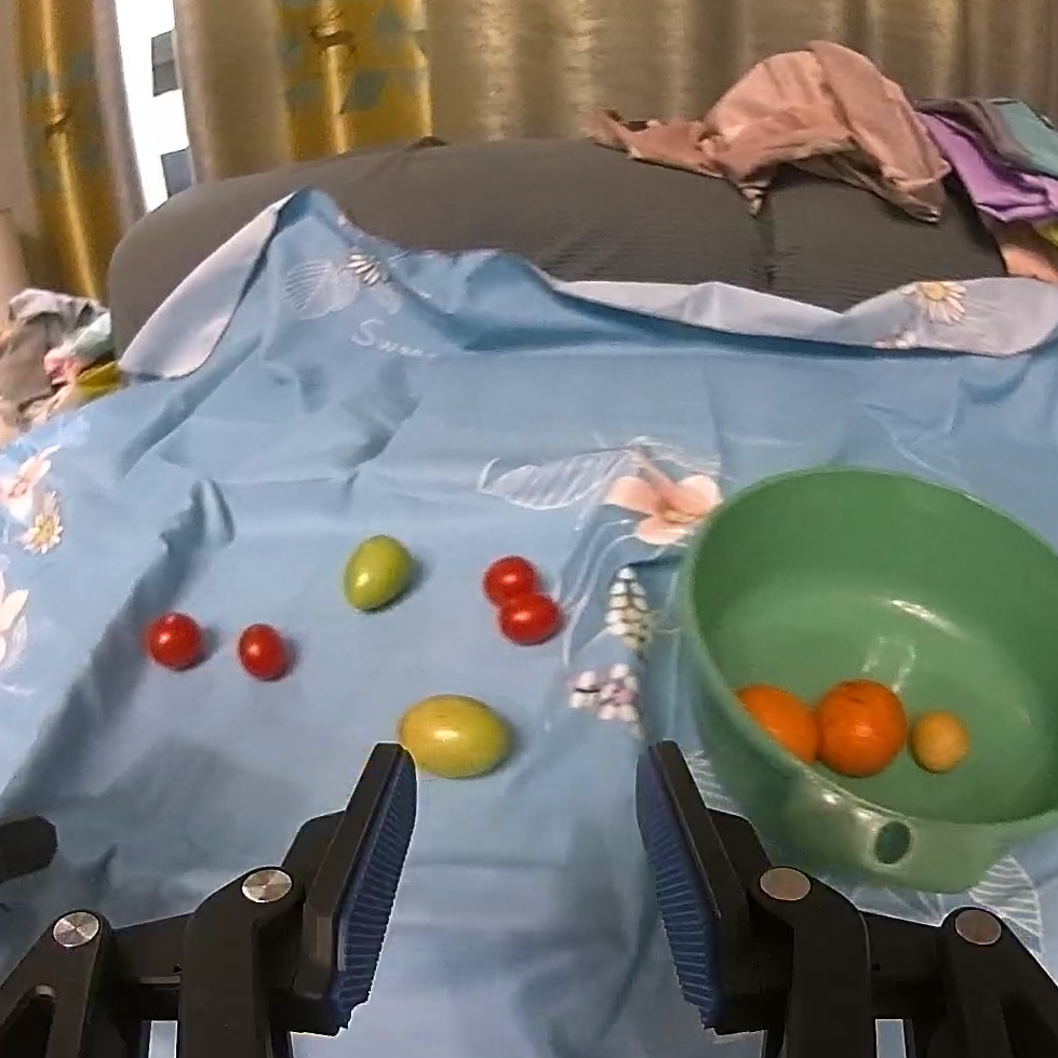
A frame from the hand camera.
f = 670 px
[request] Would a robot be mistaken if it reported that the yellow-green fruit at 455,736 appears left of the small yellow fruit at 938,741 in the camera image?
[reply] no
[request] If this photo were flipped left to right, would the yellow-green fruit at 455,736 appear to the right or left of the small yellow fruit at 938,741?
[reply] right
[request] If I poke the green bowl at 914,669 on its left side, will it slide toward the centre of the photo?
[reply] no
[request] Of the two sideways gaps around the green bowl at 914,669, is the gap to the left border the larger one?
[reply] yes
